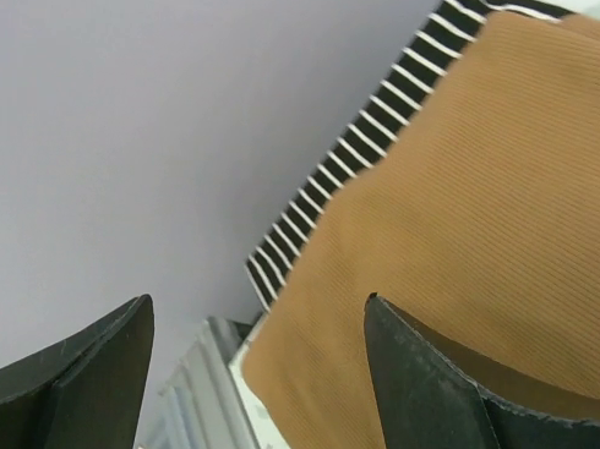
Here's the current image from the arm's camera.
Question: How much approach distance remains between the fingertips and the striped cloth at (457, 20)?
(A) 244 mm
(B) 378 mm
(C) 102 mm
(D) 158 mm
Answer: D

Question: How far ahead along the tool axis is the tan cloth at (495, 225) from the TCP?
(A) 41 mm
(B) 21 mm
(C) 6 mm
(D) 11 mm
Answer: B

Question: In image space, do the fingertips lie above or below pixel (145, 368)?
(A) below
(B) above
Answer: B

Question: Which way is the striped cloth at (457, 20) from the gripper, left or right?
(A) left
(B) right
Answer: B

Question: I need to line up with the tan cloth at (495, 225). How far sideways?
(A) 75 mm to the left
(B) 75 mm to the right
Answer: B

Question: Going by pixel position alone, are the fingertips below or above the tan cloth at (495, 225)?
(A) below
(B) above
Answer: A

